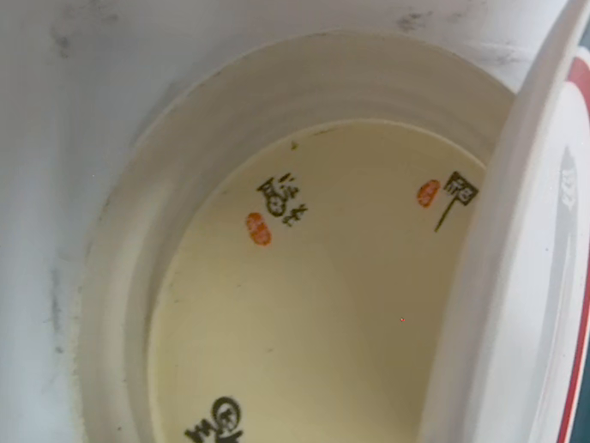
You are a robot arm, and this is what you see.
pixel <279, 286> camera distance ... 8.3 inches
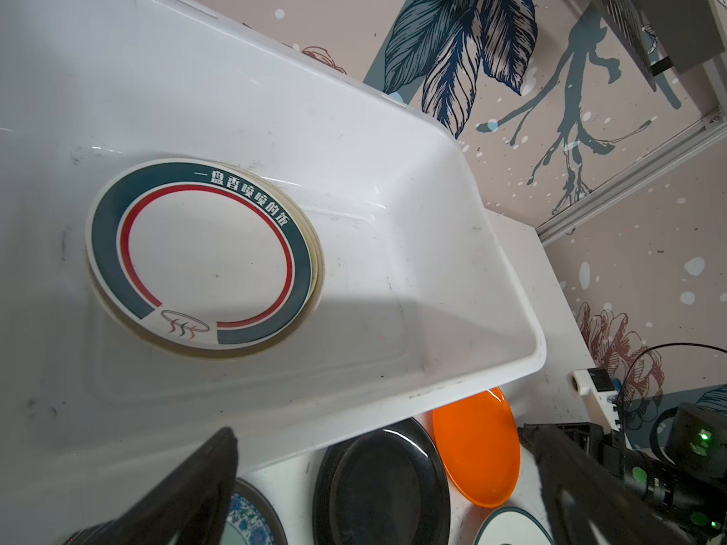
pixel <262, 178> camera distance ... 14.2 inches
